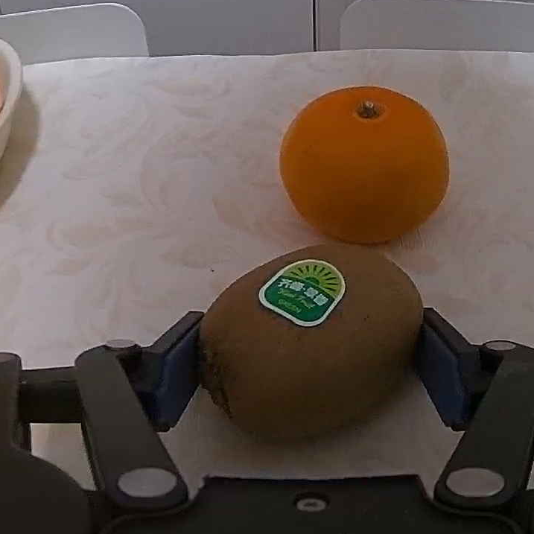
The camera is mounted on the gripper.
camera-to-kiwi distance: 0.120 meters
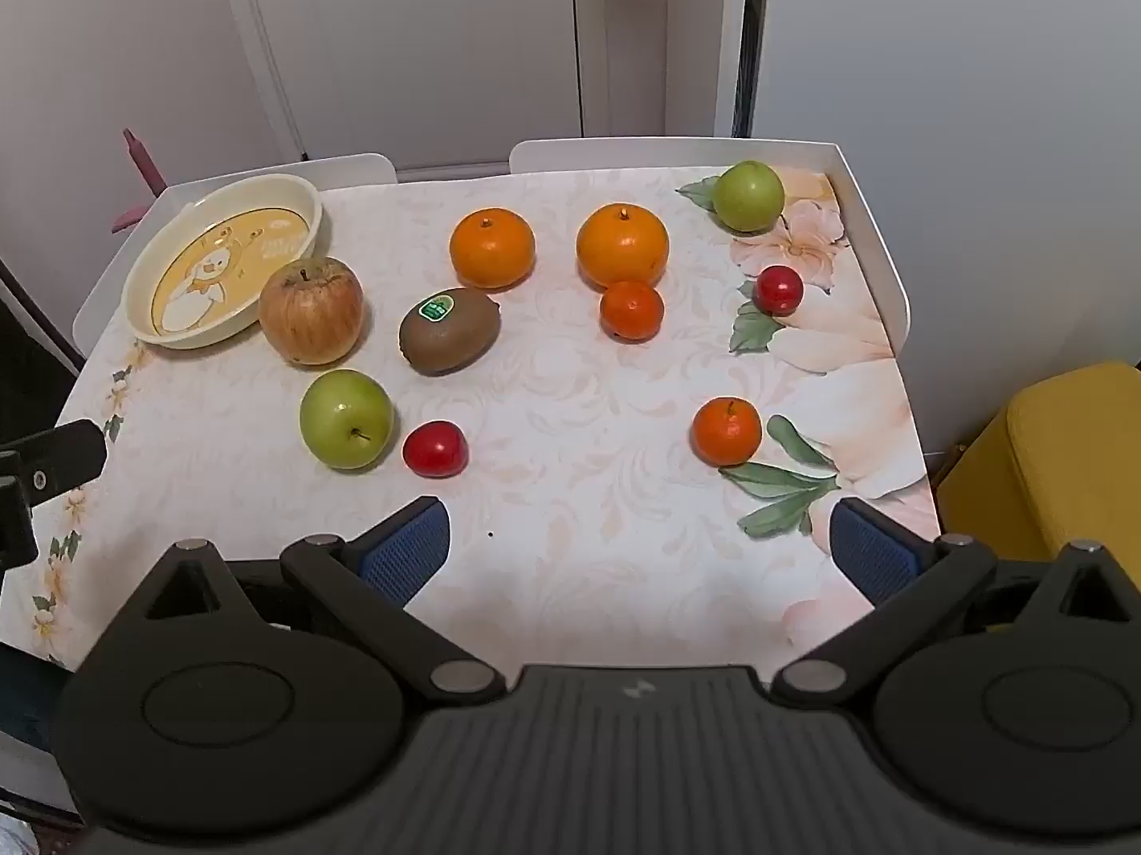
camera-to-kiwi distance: 0.338 meters
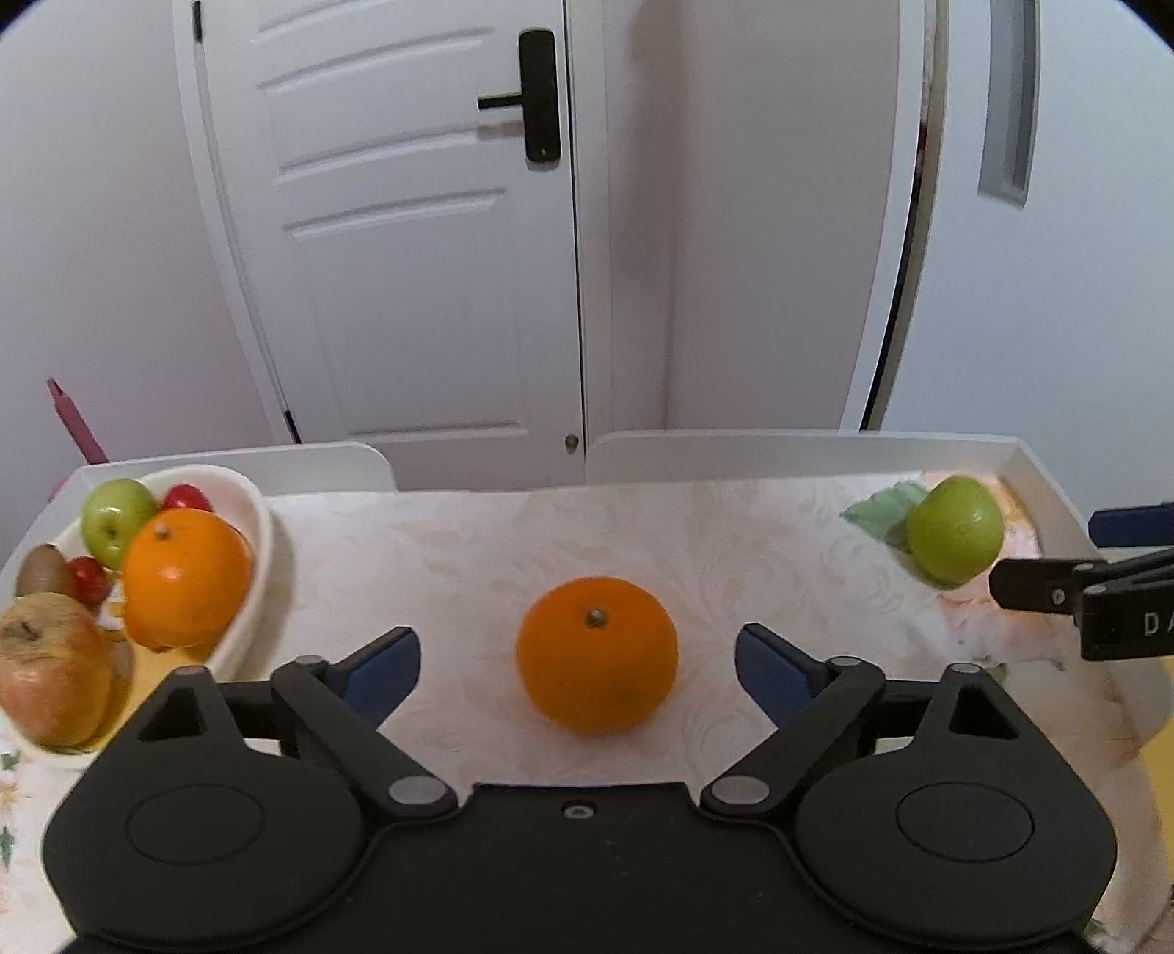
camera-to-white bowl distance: 0.256 meters
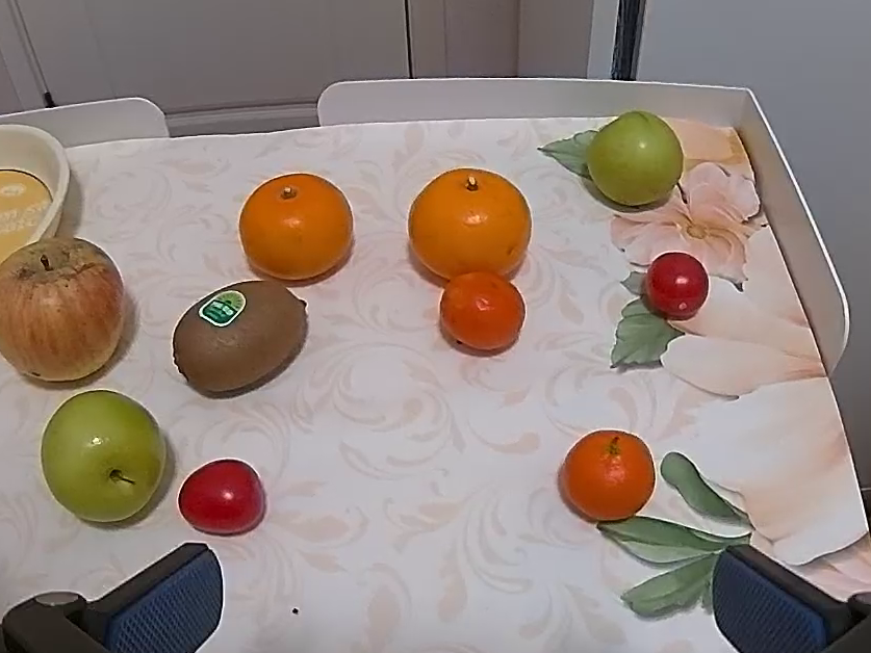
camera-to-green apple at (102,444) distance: 0.284 meters
